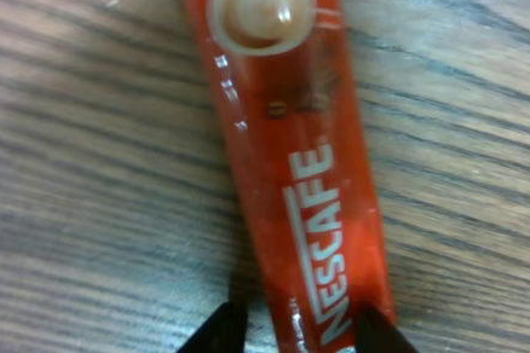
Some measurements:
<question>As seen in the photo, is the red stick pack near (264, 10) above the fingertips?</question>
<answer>Yes.</answer>
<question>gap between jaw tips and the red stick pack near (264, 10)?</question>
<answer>0.070 m.</answer>
